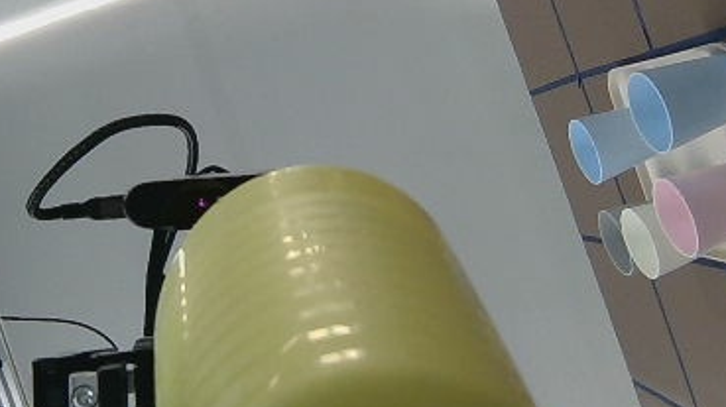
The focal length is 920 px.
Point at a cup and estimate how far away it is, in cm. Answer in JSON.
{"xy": [683, 101], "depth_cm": 78.4}
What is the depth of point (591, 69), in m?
1.158
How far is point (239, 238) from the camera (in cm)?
17.2
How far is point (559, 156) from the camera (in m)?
1.418
